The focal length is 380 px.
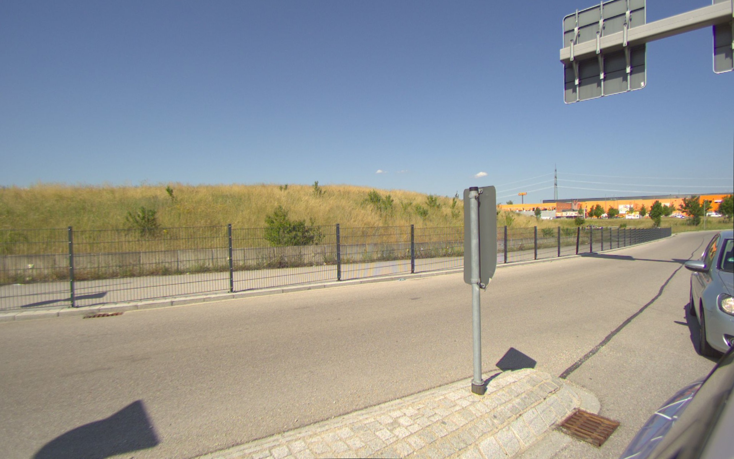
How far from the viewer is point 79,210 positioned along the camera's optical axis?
56.5 ft

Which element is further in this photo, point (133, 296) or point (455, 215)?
point (455, 215)

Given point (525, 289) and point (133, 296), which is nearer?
point (133, 296)

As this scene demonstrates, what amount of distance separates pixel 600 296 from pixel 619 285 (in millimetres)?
2248

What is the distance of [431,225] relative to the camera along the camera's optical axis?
27.6 m

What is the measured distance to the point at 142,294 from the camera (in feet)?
25.5

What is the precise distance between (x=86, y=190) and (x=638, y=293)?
2502 cm

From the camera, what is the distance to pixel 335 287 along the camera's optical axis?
333 inches

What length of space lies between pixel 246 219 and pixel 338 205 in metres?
7.08

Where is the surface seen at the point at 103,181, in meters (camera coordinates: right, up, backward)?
(-15.79, 2.54, -23.13)

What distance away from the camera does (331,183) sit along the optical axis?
123 feet

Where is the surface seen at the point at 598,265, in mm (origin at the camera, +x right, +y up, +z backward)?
(8728, -1429, -14032)

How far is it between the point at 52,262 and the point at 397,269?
9.62 m

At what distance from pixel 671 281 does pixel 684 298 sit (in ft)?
9.50

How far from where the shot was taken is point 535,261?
14785 millimetres

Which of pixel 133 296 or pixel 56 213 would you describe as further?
pixel 56 213

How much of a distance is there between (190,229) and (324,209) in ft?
28.4

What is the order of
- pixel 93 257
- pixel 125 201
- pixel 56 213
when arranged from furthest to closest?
pixel 125 201 → pixel 56 213 → pixel 93 257

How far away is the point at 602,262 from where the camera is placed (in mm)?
15295

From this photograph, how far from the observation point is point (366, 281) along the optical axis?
30.1 ft

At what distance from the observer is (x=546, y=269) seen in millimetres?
12360

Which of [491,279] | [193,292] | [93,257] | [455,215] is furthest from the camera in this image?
[455,215]

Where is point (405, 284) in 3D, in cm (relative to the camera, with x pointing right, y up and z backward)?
(102, -135, -894)
